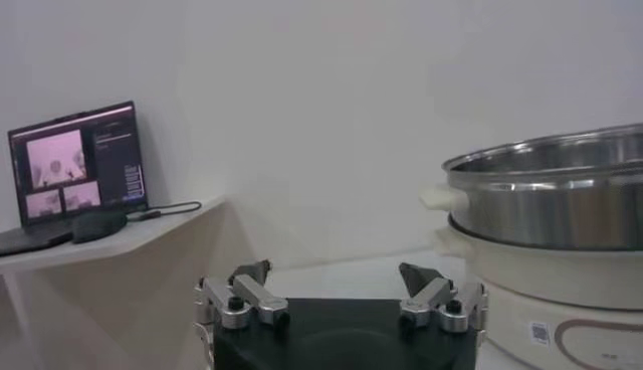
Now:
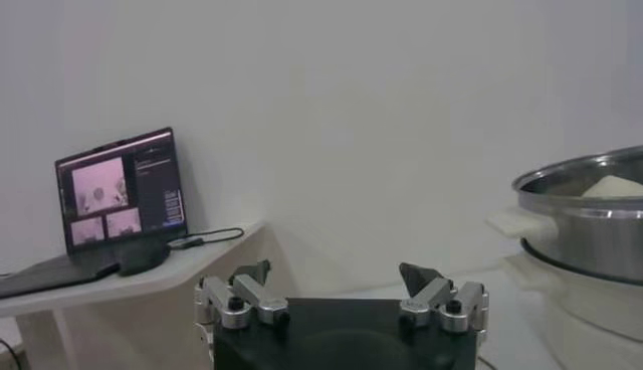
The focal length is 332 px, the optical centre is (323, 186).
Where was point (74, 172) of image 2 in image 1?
[29, 143]
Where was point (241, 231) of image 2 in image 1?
[199, 205]
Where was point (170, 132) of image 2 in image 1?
[131, 106]
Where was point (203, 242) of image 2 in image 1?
[160, 214]
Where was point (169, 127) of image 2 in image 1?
[131, 101]
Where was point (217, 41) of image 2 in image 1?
[180, 17]
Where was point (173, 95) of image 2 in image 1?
[135, 68]
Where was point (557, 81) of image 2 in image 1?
[500, 74]
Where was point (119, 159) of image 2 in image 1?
[77, 132]
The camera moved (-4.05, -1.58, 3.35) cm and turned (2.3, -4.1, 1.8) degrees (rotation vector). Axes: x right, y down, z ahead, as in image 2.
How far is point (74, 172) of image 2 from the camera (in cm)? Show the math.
Same point in image 1: (29, 143)
Lens distortion: small
With the camera's turn undone = (29, 143) rotated by (-2.3, 4.1, -1.8) degrees = (69, 167)
Disparity in x = 69 - 74 = -5 px, too small to triangulate
Depth by eye ~ 86.0 cm
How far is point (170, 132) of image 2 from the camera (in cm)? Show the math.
Same point in image 1: (131, 106)
Lens distortion: small
With the camera's turn undone = (131, 106) rotated by (-2.3, 4.1, -1.8) degrees = (161, 128)
Disparity in x = 161 - 170 = -9 px, too small to triangulate
Depth by eye ~ 78.4 cm
